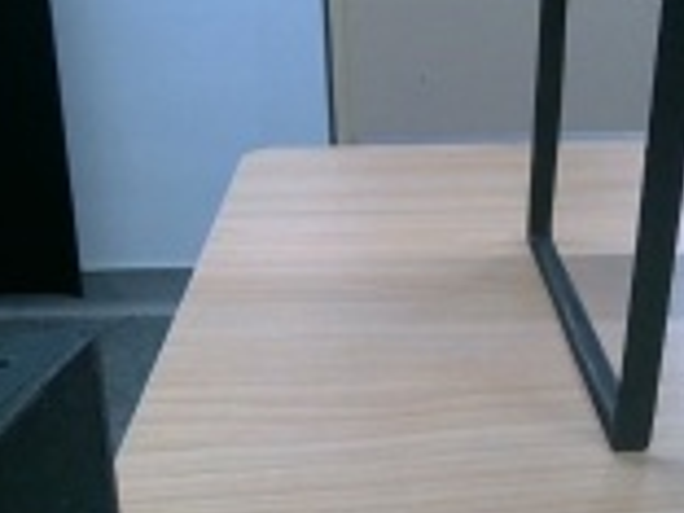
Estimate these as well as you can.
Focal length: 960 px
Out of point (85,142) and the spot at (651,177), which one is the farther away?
Point (85,142) is farther.
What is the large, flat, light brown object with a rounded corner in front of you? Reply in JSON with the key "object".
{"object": "table"}
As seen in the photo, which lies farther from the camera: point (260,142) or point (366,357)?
The farther one is point (260,142).
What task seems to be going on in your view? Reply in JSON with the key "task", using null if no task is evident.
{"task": null}
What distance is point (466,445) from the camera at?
Around 0.31m.
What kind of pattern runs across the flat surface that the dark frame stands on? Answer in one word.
woodgrain
